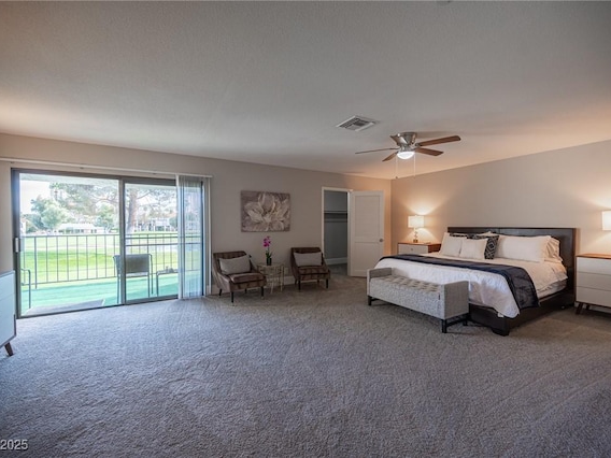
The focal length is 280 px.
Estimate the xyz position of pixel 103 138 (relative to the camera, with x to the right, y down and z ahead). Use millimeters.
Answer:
(-2684, -1210, 3857)

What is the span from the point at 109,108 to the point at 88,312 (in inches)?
113

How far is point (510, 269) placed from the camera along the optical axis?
3.40 m

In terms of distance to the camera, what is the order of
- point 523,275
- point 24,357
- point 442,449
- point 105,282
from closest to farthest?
point 442,449 → point 24,357 → point 523,275 → point 105,282

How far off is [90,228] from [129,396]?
3343 mm

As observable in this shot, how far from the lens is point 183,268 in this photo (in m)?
4.69

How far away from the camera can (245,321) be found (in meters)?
3.64

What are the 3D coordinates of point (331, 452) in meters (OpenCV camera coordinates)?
(0.15, 1.22, 1.55)

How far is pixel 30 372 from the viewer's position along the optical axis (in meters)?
2.44

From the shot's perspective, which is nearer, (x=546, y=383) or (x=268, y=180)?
(x=546, y=383)

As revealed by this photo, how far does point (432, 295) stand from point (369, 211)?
3467 mm

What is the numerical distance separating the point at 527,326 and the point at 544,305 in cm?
61

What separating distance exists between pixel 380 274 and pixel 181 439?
128 inches

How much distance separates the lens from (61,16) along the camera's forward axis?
161cm

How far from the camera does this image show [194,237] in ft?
15.6

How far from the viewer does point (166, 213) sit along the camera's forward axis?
15.8ft

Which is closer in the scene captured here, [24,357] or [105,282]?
[24,357]

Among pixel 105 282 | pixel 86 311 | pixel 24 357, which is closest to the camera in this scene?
pixel 24 357

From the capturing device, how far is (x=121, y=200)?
14.4ft

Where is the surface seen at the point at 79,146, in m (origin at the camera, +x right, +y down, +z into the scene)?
(-3.17, -1.15, 4.07)

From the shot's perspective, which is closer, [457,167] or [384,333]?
[384,333]

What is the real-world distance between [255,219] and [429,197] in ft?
12.6

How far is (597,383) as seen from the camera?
2.14 meters
